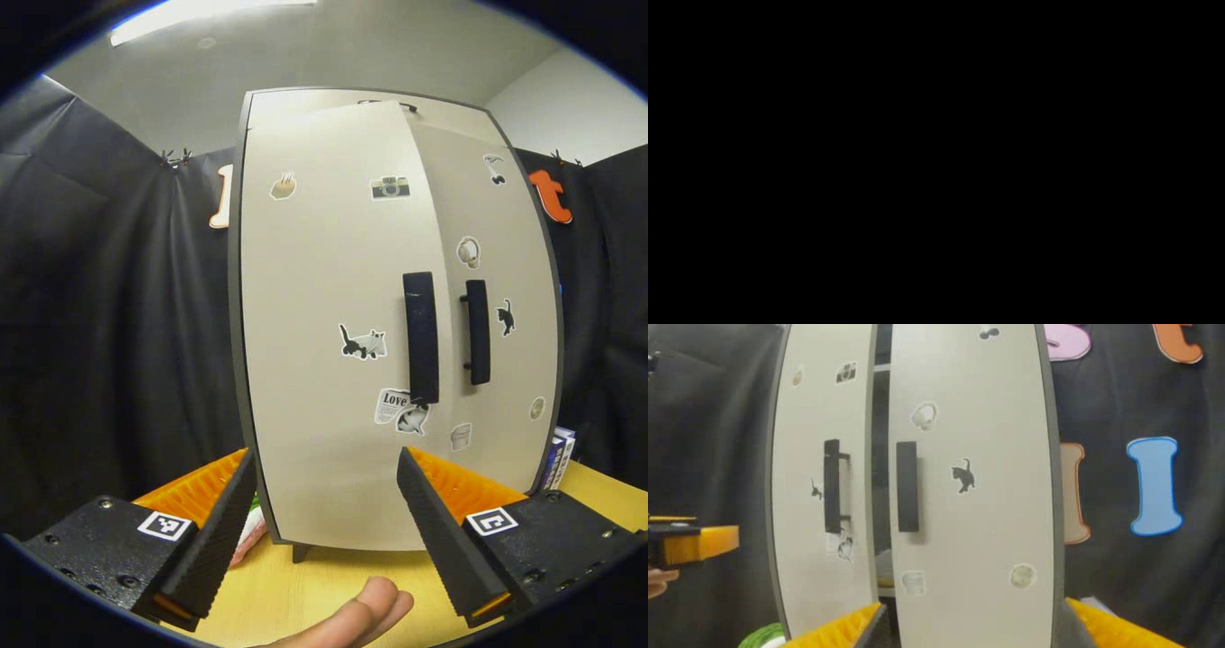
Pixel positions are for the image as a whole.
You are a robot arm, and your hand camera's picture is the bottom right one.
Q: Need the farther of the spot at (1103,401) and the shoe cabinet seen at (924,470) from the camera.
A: The spot at (1103,401).
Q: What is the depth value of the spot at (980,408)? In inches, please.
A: About 19.3 in.
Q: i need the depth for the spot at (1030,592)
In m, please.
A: Looks like 0.460 m.
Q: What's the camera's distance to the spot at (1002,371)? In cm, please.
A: About 48.4 cm.
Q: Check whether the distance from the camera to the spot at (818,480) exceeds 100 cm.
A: No
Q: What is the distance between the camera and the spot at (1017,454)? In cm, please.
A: Approximately 47.1 cm.
